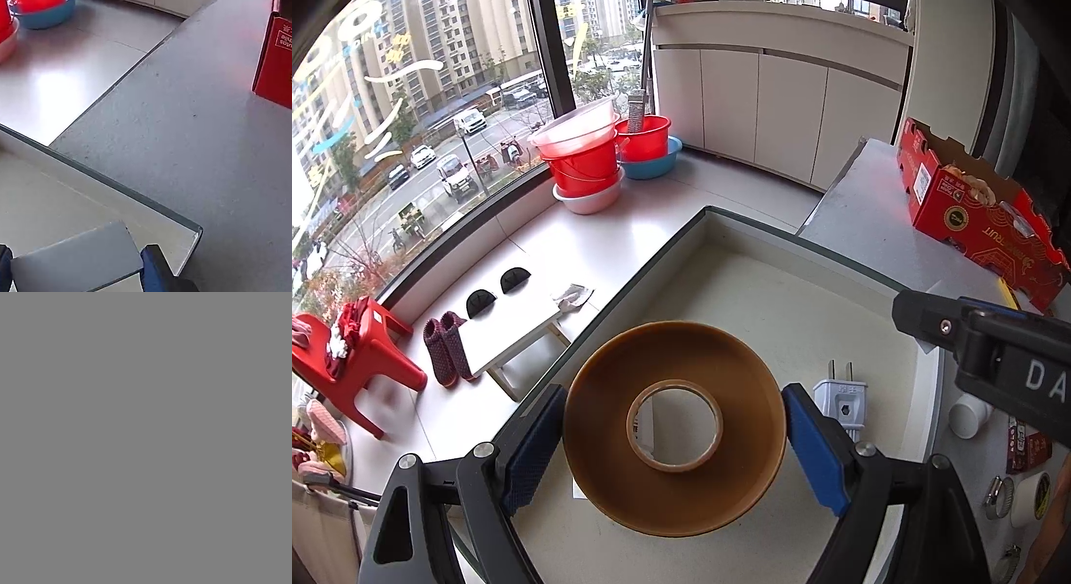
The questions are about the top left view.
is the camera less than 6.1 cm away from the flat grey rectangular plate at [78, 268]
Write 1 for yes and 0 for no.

0

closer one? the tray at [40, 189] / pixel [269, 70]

tray at [40, 189]

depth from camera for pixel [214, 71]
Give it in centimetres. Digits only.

30.3

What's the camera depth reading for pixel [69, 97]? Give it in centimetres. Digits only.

104.8

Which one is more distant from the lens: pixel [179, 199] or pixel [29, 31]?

pixel [29, 31]

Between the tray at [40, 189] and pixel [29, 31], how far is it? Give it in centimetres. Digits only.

132.6

